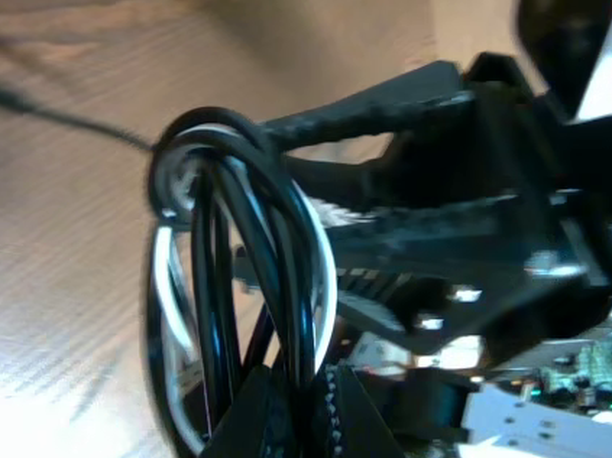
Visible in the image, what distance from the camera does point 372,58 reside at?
2.009 feet

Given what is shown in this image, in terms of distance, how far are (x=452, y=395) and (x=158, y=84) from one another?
14.69 inches

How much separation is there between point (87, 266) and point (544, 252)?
0.266m

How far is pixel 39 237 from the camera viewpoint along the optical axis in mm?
269

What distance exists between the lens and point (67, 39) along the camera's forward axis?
27.6 centimetres

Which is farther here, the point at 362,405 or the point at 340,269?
the point at 340,269

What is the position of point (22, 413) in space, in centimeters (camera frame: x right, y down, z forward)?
(-16.2, 10.6, 26.6)

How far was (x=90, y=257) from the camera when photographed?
297 millimetres

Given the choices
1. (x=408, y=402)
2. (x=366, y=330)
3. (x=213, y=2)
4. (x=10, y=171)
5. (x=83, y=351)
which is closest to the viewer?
(x=366, y=330)

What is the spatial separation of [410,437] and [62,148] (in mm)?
386

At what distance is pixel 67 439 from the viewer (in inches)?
11.39

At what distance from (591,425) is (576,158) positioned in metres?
0.354

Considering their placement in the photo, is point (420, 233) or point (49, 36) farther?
point (49, 36)

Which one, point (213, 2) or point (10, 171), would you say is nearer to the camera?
point (10, 171)

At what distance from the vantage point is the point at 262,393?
0.260ft

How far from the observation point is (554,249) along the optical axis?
120 millimetres

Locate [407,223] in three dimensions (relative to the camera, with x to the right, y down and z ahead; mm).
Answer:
(26, -2, 123)

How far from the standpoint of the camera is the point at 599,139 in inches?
4.96

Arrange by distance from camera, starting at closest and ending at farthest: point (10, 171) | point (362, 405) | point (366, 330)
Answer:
point (362, 405)
point (366, 330)
point (10, 171)

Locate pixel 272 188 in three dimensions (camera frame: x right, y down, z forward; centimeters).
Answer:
(-0.7, -0.8, 9.5)

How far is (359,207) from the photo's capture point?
173mm

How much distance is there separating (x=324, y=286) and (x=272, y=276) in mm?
11
